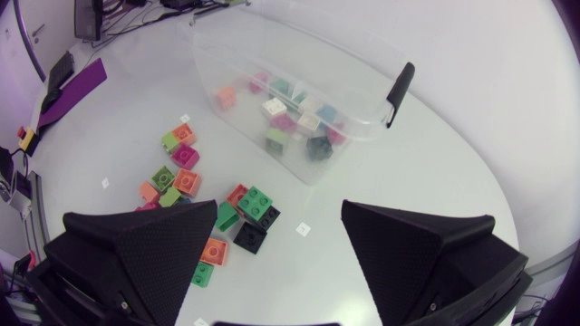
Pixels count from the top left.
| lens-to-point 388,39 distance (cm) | 42.2 |
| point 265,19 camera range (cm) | 31.6 |
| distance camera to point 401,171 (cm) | 32.7 |
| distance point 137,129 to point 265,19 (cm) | 32.1 |
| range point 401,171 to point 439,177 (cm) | 10.7 |
